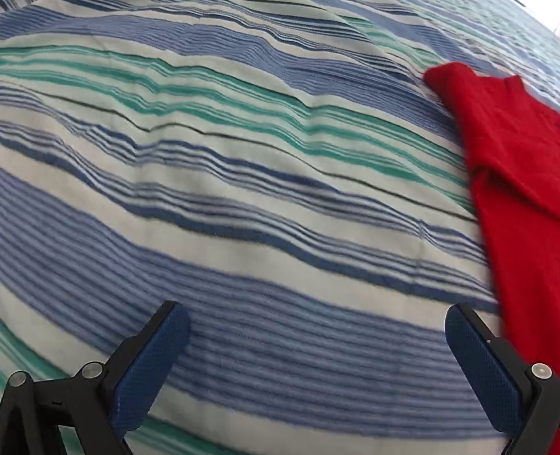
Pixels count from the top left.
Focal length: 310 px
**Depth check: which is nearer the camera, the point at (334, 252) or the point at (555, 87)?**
The point at (334, 252)

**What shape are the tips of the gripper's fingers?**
Flat, rounded pads

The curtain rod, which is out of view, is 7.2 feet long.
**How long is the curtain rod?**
7.2 feet

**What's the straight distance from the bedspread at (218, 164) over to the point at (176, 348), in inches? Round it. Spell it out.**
Four inches

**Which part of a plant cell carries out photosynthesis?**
The chloroplast

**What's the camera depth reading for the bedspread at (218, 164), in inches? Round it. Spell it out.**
Six inches

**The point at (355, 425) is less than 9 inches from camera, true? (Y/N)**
Y

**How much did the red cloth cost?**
I can't tell its price from the photo.

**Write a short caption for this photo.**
Gripper above striped fabric beside red cloth

